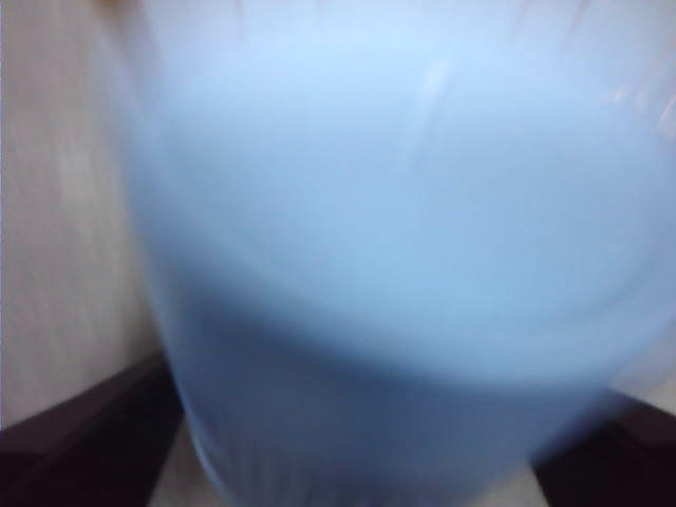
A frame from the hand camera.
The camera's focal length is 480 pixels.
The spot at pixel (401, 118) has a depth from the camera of 10.5 inches.
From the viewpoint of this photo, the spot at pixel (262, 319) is 7.1 inches away.
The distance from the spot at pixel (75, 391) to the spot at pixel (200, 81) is 6.7 inches.
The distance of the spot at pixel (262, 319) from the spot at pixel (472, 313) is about 3.7 inches.
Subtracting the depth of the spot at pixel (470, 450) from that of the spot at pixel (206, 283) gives 2.3 inches.
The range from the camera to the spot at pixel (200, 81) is 10.6 inches.
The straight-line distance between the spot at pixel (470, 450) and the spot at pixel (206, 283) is 4.9 inches.
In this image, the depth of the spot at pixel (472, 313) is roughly 8.5 inches.
